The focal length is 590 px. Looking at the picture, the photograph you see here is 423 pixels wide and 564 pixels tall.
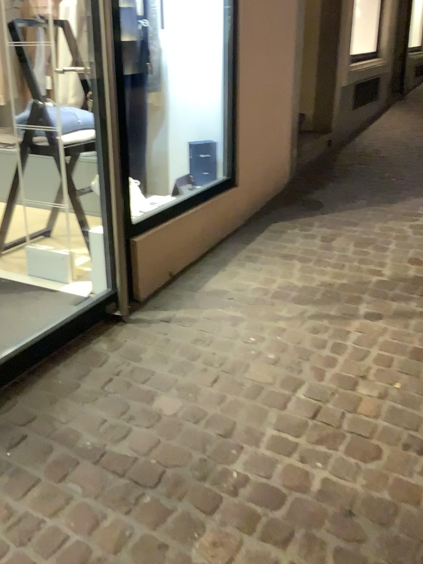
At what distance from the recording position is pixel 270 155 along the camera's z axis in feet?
13.3

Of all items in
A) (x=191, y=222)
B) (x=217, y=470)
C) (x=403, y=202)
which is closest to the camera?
(x=217, y=470)

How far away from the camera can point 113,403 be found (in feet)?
6.75

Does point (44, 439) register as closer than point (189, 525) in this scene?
No

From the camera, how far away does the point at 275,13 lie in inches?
147

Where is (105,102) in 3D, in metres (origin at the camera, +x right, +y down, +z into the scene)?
(-0.43, -0.73, 2.35)

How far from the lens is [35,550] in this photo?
1.52 m

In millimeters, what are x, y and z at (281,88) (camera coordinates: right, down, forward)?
(489, -1352, 4065)

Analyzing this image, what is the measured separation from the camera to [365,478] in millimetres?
1781

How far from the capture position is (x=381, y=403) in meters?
2.10

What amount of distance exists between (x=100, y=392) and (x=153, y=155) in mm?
2297

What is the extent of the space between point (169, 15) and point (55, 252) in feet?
5.11

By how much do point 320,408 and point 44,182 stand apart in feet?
11.1

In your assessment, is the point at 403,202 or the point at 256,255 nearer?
the point at 256,255

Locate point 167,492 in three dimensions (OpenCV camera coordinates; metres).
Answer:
(-0.13, 0.60, 1.71)

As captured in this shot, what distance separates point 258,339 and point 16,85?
10.3ft

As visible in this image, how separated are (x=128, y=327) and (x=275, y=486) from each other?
104 centimetres

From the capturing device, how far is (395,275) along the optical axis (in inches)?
119

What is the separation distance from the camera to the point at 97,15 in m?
2.23

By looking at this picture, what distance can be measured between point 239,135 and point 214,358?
1692mm

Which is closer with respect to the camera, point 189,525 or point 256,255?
point 189,525

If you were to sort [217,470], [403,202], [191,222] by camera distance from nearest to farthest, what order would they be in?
[217,470] → [191,222] → [403,202]

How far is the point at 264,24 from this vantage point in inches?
142
